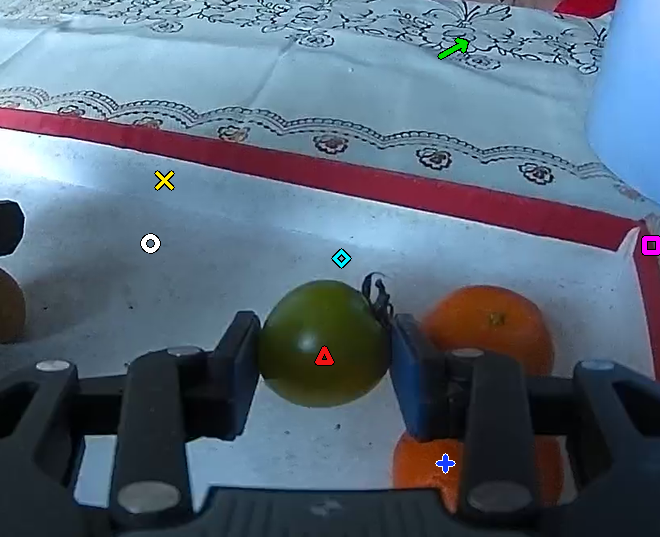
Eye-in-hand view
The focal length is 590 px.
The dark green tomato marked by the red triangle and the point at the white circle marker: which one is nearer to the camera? The dark green tomato marked by the red triangle.
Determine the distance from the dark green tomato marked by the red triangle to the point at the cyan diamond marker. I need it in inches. 4.3 inches.
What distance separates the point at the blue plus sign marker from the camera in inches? 5.3 inches.
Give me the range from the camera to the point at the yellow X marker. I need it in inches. 9.9 inches.
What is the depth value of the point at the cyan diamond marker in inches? 9.3 inches.
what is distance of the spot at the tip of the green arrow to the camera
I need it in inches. 16.8 inches.
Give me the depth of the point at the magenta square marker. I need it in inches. 7.8 inches.
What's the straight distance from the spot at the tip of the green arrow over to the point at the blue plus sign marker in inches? 14.6 inches.
